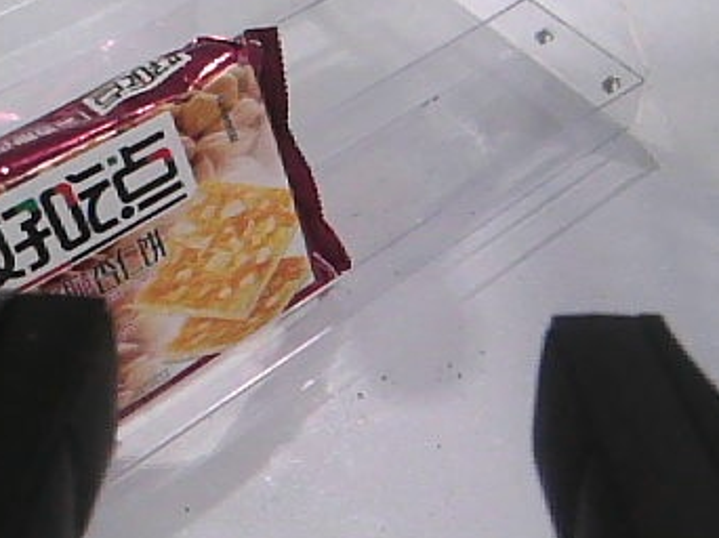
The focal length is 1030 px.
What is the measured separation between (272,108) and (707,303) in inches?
8.09

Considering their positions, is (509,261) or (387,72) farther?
(387,72)

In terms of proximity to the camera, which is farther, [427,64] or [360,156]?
[427,64]

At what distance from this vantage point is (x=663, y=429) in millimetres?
94

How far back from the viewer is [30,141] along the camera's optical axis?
12.99 inches

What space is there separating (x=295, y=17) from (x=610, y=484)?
0.490 metres

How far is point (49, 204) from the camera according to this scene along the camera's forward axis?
1.076ft

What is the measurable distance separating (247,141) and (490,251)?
0.464 ft

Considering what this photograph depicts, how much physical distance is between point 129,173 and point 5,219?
4.2 centimetres

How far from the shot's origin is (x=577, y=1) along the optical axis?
1.821 feet

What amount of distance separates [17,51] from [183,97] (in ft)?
0.748

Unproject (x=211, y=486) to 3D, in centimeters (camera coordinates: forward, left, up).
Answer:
(39.8, 5.5, -8.0)

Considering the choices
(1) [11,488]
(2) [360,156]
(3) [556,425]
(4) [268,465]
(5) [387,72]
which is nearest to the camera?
(1) [11,488]

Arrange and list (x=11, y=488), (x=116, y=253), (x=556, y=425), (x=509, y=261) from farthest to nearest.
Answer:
(x=509, y=261) > (x=116, y=253) > (x=556, y=425) > (x=11, y=488)

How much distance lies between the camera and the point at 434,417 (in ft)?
1.356

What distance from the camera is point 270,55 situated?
0.364 meters

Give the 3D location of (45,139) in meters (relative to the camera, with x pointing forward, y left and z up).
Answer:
(0.330, 0.102, 0.042)

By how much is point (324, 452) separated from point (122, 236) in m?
0.118

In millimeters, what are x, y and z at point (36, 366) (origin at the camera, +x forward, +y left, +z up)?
(101, 31, -9)

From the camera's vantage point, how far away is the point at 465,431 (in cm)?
41.0

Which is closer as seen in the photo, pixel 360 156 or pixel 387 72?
pixel 360 156

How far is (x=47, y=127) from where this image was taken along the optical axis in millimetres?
336

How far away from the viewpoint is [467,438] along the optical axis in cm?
40.8
